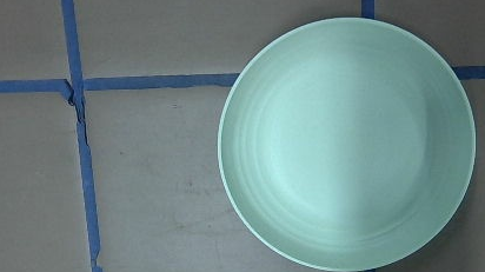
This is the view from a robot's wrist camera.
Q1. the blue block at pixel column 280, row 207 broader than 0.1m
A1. No blue block visible

